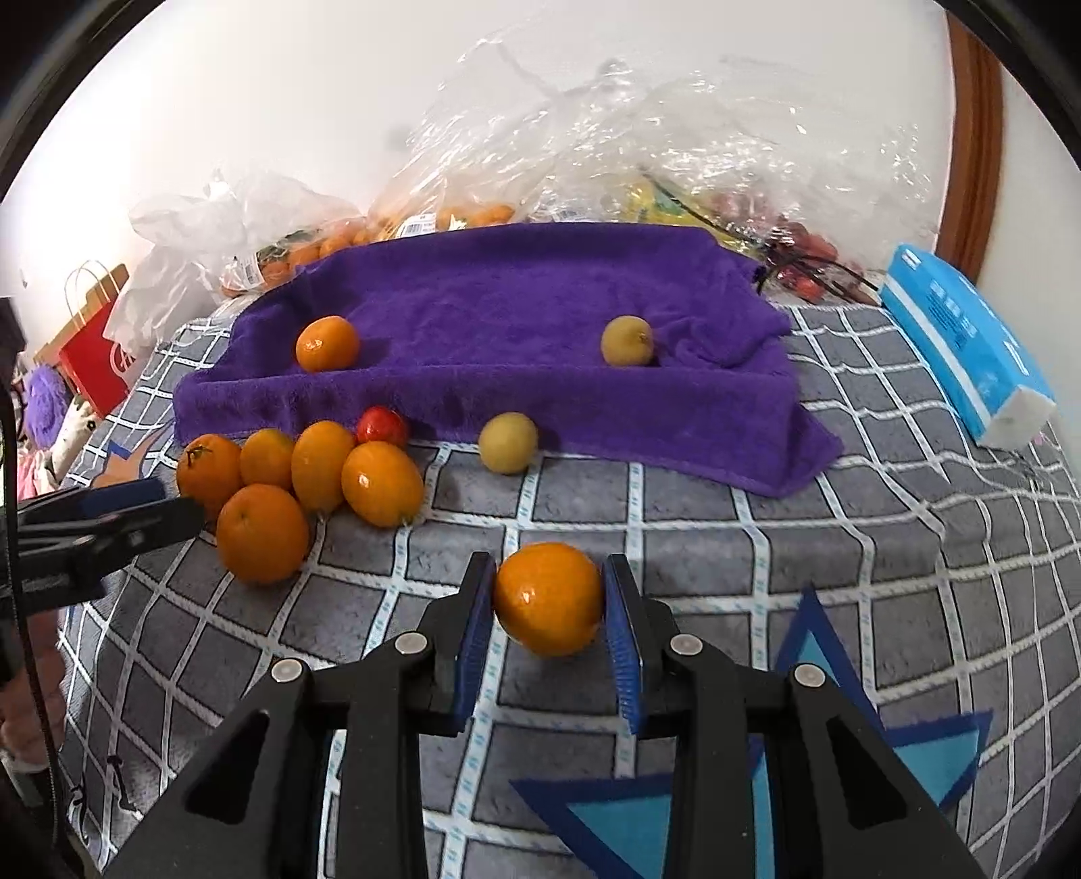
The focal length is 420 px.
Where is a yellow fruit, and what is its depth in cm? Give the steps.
Location: (508, 437)
Opposite edges: (508, 412), (508, 474)
Apparent size = 474 - 412 = 62 px
True size ≈ 2.5 cm
Distance from the camera = focal length · true size / apparent size = 420 · 2.5 / 62 = 16.9 cm
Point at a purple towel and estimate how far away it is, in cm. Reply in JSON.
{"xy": [478, 324], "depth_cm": 25.2}
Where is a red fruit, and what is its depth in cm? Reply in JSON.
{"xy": [380, 425], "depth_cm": 16.8}
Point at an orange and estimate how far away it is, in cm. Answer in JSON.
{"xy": [549, 593], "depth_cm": 10.0}
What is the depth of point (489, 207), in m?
0.353
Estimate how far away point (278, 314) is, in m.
0.249
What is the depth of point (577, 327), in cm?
24.0
